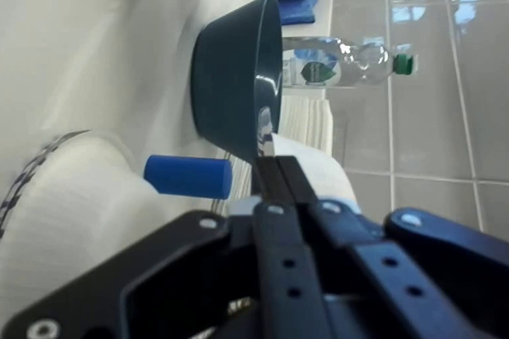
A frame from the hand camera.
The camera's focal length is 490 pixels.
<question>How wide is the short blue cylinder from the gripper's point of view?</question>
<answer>~2.8 cm.</answer>
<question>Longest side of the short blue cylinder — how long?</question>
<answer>~6.5 cm.</answer>
